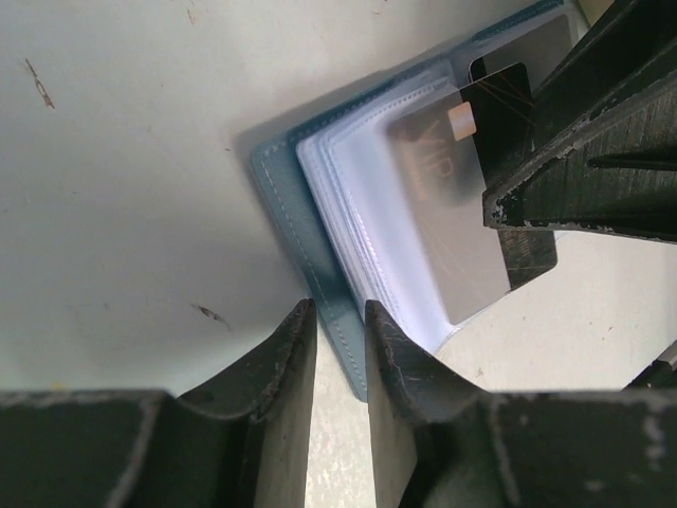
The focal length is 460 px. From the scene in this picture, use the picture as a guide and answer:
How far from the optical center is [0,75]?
10.0 cm

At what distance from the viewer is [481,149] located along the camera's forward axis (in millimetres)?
163

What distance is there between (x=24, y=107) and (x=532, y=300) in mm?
213

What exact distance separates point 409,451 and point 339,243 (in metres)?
0.098

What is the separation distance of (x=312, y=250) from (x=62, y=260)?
6.9 cm

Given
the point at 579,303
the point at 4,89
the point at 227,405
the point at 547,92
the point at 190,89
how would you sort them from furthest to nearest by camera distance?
the point at 579,303
the point at 547,92
the point at 190,89
the point at 4,89
the point at 227,405

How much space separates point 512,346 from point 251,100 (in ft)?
0.555

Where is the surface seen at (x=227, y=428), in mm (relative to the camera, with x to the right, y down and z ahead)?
(-10, 16, 43)

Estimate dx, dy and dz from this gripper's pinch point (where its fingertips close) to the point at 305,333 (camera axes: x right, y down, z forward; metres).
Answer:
(-0.009, 0.002, -0.034)

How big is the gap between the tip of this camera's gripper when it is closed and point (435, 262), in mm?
42

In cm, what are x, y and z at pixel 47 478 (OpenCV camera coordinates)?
(-1.9, 1.5, 3.0)

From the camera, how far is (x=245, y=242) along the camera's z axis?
0.450ft

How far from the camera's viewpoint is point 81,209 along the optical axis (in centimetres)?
11.3

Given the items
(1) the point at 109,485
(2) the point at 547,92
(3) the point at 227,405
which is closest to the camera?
(1) the point at 109,485

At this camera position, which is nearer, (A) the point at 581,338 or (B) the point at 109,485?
(B) the point at 109,485

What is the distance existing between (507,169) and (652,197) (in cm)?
4.9

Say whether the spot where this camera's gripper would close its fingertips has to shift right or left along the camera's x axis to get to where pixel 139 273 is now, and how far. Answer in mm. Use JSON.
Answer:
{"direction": "left", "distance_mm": 54}

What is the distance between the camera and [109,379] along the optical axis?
12.3 centimetres

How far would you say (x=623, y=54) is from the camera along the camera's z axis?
0.459 feet

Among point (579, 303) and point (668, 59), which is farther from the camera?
point (579, 303)

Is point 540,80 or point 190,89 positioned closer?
point 190,89

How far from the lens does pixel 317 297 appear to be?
0.501ft

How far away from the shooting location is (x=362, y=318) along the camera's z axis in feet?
0.511

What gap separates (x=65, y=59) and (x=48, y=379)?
7.8cm

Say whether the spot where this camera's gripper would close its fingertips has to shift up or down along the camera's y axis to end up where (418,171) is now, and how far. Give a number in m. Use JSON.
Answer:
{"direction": "up", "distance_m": 0.046}

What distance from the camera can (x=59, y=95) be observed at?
10.6cm

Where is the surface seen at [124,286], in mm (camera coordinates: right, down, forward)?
(-57, 9, 121)
